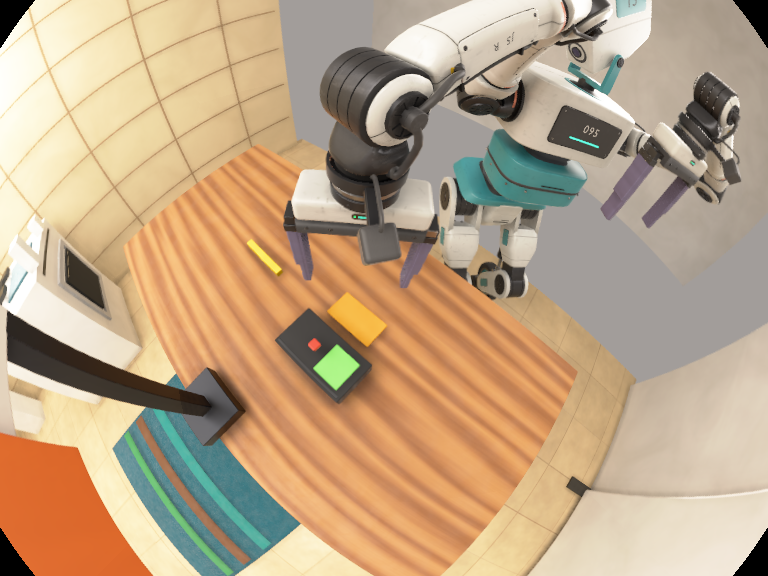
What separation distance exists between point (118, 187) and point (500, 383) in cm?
210.3

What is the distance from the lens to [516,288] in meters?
0.997

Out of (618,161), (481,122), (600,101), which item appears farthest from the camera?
(481,122)

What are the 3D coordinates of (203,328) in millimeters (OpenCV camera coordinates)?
(-394, 88, 500)

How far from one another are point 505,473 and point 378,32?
3883mm

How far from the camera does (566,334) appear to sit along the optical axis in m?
1.382

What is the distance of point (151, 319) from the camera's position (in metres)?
0.495

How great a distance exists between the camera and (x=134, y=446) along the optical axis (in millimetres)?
872

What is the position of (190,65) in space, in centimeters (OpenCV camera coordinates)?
(-113.0, -130.0, 91.8)

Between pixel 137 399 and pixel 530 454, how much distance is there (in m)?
0.662

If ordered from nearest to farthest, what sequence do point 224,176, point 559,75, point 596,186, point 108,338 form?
1. point 559,75
2. point 224,176
3. point 108,338
4. point 596,186

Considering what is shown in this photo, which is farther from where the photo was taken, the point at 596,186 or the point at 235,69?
the point at 596,186

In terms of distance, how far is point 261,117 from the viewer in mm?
1611

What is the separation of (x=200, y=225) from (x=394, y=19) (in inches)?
126.46

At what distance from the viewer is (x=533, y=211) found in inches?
34.25

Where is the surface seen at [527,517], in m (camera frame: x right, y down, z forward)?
(0.724, 1.158, 0.892)

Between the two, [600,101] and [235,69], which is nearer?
[600,101]

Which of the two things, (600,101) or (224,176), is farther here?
(224,176)

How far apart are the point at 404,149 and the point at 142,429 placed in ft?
5.827

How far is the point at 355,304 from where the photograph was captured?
545mm

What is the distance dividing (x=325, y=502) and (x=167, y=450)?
1.259 m

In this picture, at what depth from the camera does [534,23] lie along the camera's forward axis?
4.73 inches

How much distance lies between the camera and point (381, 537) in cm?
33.9
